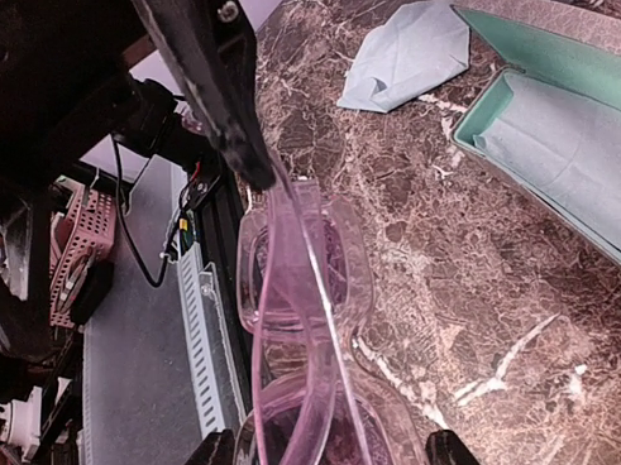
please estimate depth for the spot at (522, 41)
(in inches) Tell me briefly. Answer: Around 7 in.
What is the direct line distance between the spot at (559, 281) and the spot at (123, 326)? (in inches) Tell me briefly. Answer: Around 23 in, point to point.
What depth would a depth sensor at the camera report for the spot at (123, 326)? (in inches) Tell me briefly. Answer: The spot at (123, 326) sits about 23 in away.
